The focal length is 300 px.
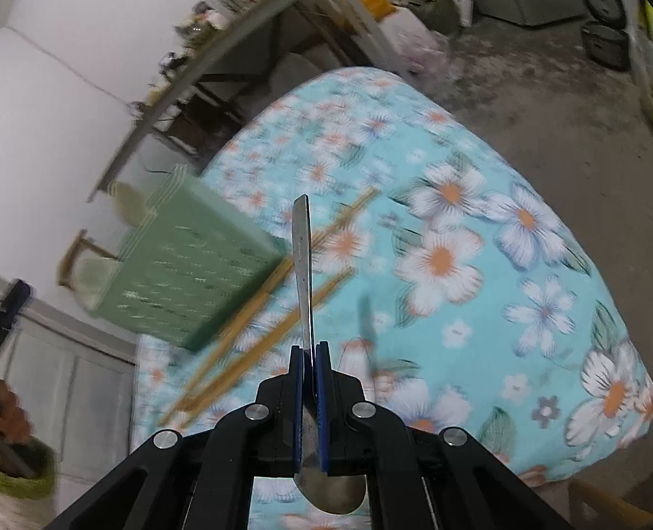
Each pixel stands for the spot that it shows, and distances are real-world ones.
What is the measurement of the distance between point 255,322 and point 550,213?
0.28 metres

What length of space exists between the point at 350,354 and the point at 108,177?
114.8cm

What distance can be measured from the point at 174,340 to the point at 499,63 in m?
1.59

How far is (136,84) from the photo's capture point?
1.59 metres

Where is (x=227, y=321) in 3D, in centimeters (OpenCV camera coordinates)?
(-11.1, 6.3, 31.2)

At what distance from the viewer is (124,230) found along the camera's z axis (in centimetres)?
147.0

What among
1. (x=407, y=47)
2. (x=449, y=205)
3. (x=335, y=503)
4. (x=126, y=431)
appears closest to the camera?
(x=335, y=503)

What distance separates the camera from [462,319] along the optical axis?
0.559 feet

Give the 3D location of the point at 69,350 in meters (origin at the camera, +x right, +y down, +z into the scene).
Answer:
(-1.416, 0.454, 1.120)

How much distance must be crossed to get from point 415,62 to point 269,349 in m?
1.44

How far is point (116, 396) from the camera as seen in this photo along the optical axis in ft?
4.15

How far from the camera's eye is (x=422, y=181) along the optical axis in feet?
0.79

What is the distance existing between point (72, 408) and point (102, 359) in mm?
367

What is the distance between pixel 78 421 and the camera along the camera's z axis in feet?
3.24

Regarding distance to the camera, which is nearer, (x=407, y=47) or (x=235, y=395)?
(x=235, y=395)

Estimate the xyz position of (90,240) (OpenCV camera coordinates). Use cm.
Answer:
(-129.6, -15.8, 125.0)

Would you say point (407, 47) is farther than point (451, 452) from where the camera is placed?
Yes

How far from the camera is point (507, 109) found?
0.84 m

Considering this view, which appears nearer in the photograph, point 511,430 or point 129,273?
point 511,430

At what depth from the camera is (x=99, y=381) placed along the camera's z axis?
3.979 feet

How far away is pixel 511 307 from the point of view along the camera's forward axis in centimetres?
15.5

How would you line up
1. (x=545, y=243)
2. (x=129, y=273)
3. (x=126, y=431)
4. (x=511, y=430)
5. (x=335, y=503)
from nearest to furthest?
(x=335, y=503)
(x=511, y=430)
(x=545, y=243)
(x=129, y=273)
(x=126, y=431)

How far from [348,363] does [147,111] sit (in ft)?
3.02
